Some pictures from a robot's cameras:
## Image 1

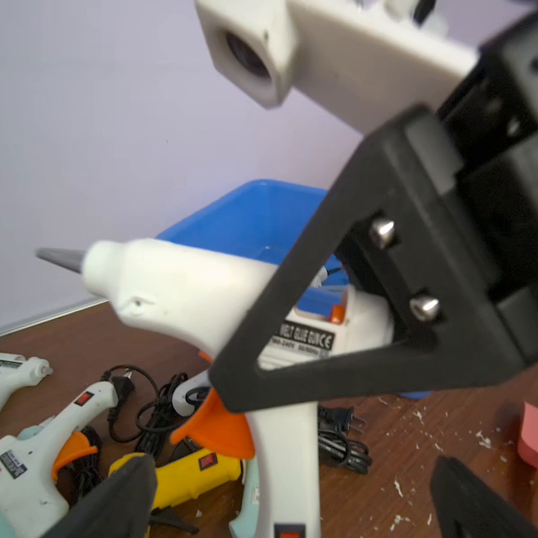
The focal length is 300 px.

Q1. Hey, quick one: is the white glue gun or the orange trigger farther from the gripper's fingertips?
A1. white glue gun

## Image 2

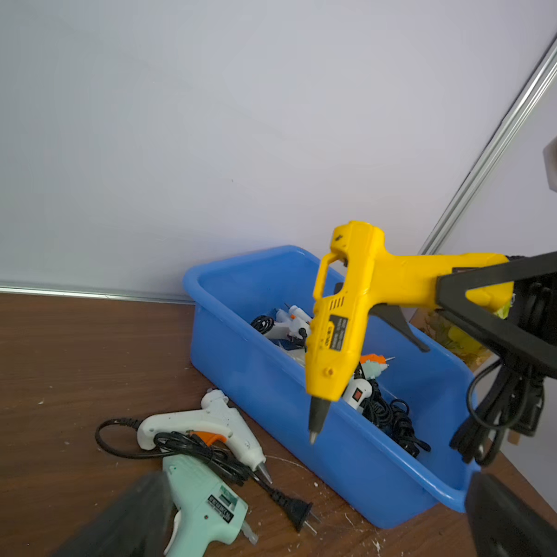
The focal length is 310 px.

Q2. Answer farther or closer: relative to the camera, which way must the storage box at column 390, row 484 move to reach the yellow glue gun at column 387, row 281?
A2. closer

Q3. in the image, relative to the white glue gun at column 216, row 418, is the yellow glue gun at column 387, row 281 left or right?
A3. right

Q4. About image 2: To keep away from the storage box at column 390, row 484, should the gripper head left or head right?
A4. left

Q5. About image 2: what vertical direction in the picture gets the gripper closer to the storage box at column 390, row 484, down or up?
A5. down

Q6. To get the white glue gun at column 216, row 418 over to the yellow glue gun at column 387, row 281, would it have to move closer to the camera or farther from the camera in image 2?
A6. closer

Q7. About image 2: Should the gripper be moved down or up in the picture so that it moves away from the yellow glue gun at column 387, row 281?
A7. down

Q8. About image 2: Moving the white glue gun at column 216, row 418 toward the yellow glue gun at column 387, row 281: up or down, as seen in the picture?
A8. up

